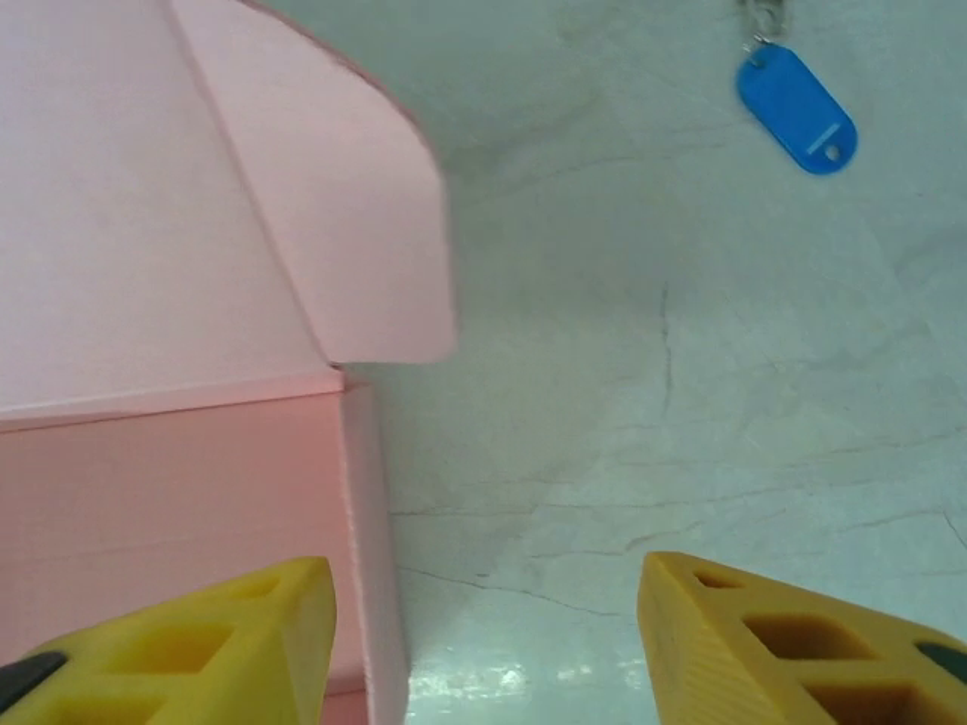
Looking at the blue tag near 780,89, how wide is it? [mm]
Answer: 22 mm
How far back from the lens is the blue tag near 780,89? [mm]
Answer: 197 mm
how big is the blue tag near 780,89 lengthwise
[mm]
Answer: 49 mm
